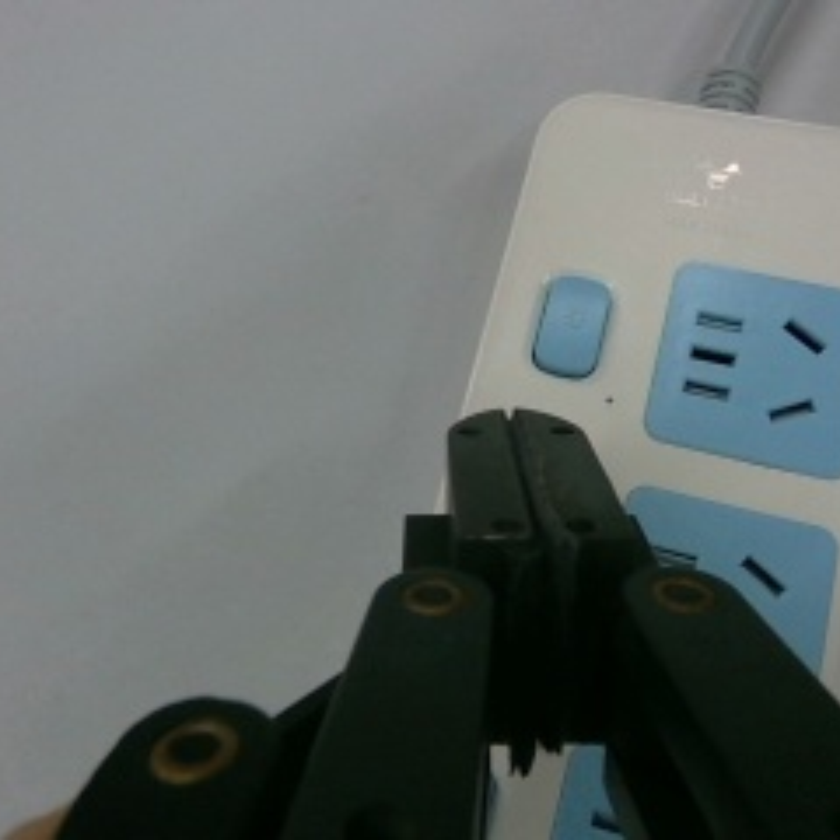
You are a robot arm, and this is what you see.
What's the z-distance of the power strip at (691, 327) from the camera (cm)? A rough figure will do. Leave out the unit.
14
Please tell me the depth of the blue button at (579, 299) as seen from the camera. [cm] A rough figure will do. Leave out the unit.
14
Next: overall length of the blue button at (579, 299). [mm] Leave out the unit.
19
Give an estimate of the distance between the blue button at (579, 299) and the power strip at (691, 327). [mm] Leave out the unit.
21
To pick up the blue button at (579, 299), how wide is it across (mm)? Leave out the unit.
12
